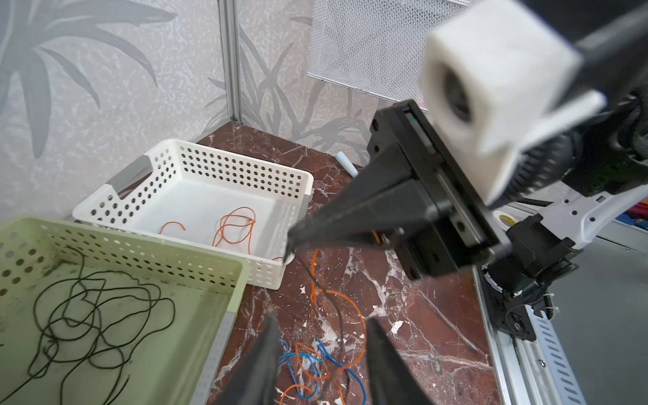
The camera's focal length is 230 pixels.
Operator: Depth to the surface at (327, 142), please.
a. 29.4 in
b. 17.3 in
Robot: a
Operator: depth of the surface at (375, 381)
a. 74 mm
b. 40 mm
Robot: a
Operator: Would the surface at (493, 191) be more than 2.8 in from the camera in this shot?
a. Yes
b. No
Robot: a
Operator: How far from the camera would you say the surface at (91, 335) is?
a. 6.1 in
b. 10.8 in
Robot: b
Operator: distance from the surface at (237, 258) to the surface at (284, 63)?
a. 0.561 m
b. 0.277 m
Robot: a
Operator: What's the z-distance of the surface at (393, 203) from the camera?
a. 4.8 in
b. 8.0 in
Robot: a
